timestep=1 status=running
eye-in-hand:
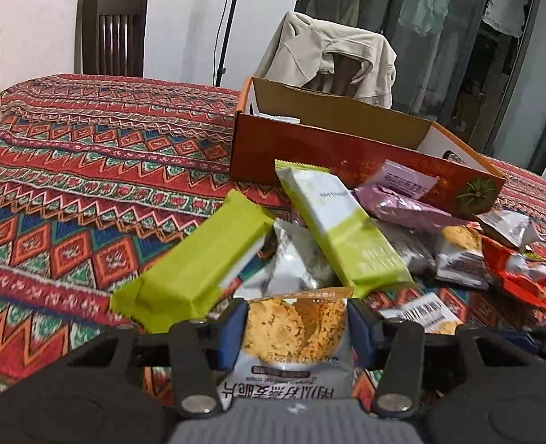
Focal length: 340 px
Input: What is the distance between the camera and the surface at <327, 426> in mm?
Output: 53 mm
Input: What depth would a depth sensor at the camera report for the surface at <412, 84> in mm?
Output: 2317 mm
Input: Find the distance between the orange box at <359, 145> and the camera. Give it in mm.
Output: 307 mm
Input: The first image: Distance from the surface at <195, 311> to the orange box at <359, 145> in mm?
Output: 220 mm
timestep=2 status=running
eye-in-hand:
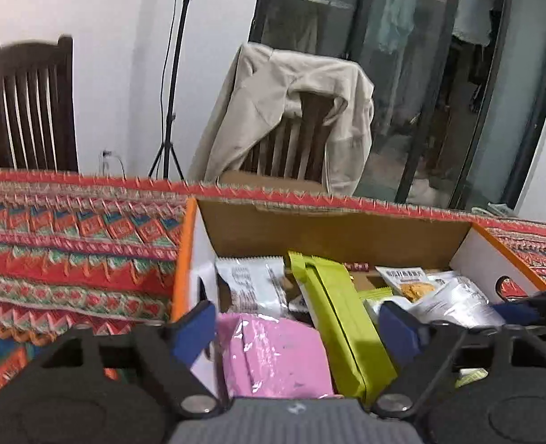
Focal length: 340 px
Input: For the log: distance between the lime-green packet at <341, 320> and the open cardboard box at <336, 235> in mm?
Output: 114 mm
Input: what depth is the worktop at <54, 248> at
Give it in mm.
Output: 288 mm
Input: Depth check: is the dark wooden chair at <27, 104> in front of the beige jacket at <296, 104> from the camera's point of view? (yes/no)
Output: yes
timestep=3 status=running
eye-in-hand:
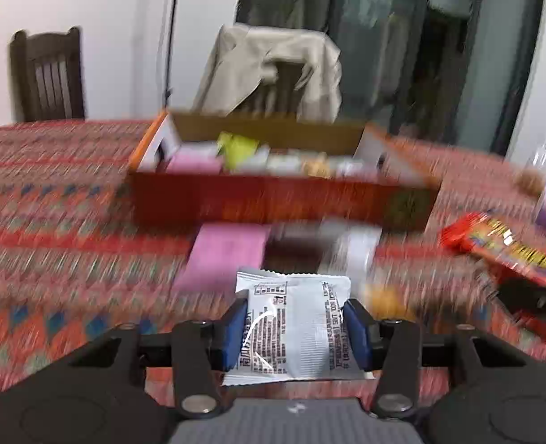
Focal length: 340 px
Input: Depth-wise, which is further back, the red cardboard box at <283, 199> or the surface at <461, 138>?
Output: the surface at <461, 138>
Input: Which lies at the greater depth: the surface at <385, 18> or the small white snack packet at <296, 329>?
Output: the surface at <385, 18>
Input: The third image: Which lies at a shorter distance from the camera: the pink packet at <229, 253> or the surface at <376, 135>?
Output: the pink packet at <229, 253>
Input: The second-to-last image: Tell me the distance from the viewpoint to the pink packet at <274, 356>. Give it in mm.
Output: 185 mm
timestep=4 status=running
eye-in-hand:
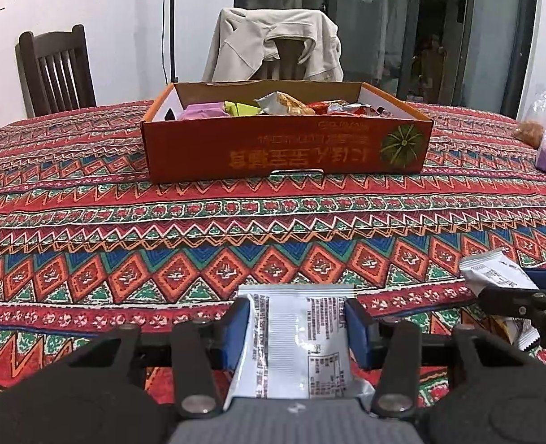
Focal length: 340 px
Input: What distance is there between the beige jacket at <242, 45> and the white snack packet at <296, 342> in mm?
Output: 1289 mm
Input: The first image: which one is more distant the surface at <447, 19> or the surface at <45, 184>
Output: the surface at <447, 19>
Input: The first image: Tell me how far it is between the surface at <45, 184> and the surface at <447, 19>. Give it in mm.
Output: 2785 mm
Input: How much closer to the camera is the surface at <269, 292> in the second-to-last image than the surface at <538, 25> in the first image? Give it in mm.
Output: 1373 mm
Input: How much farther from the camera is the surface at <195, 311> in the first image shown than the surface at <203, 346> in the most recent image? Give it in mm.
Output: 84 mm
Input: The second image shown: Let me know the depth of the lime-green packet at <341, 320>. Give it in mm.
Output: 225 mm
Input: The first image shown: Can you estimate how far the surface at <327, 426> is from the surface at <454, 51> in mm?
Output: 2708 mm
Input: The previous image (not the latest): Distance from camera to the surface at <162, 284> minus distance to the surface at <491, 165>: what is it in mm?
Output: -449 mm
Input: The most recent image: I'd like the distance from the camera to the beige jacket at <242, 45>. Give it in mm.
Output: 1178 mm
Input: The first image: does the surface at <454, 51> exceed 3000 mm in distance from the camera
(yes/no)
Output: no
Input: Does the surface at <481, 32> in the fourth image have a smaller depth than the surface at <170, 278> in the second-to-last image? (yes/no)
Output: no
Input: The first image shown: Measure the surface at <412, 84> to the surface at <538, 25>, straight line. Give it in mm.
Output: 1180 mm
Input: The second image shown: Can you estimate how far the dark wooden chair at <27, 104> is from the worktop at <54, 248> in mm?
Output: 568 mm
